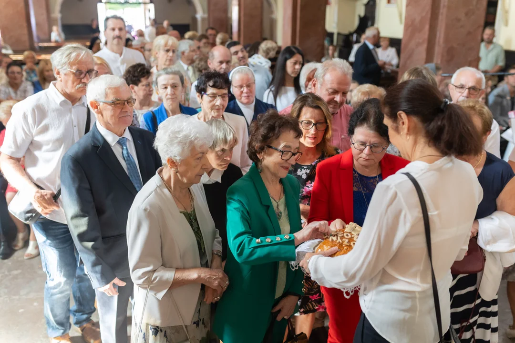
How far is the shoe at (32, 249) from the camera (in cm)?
500.8
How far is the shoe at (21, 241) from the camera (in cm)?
526.6
